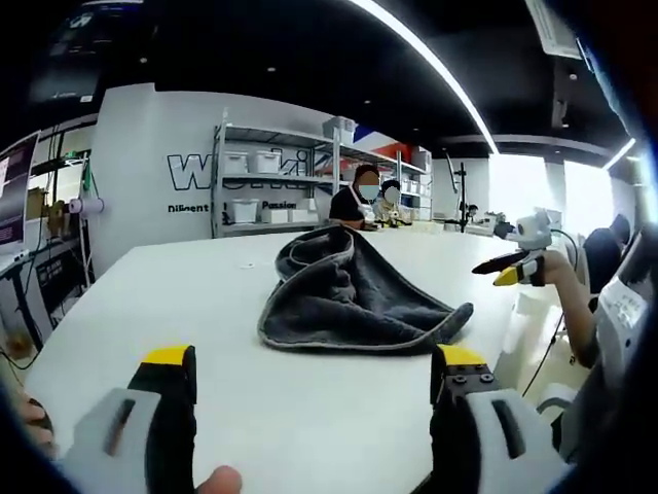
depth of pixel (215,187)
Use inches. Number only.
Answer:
102.9
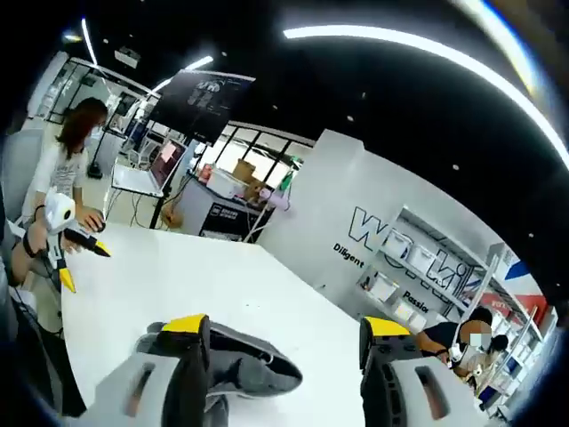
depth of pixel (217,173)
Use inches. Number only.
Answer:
90.1
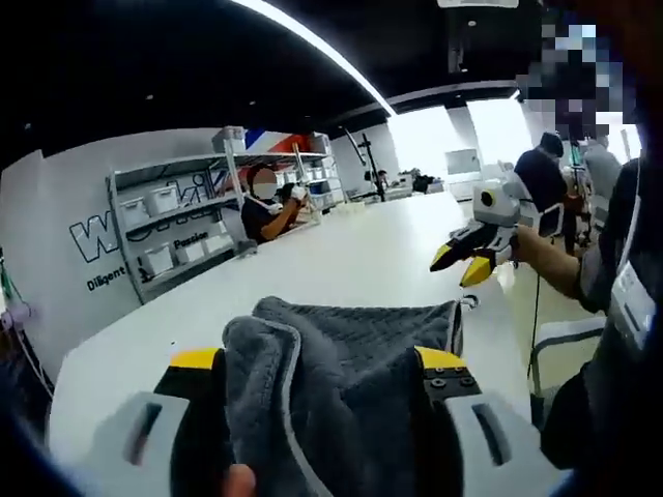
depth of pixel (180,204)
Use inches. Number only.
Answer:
105.7
